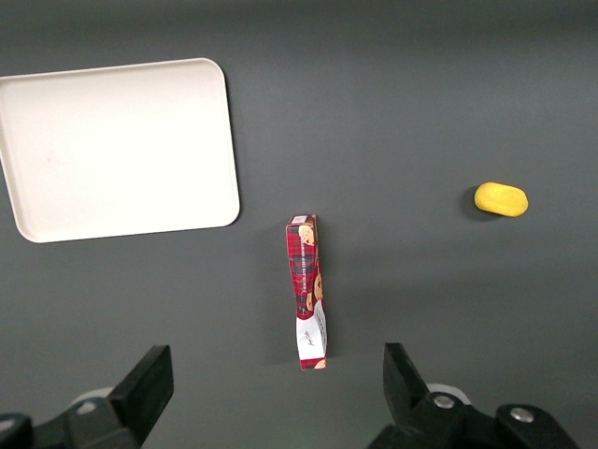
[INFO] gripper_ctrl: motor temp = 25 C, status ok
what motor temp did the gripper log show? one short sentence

The log shows a motor temp of 25 C.

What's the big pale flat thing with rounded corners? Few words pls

a shallow tray

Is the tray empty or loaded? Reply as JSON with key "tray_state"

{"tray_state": "empty"}

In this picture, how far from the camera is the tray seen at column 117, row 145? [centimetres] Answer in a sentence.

The distance between the lens and the tray seen at column 117, row 145 is 60.0 cm.

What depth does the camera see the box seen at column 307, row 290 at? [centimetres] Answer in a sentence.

Along the camera's viewing axis, the box seen at column 307, row 290 is 53.8 cm out.

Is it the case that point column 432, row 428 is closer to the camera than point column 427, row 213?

yep

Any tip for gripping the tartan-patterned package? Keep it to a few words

grip gently across its narrow sides

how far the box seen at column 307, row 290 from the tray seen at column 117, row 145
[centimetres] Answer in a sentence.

Between the box seen at column 307, row 290 and the tray seen at column 117, row 145, the distance is 39.5 cm.

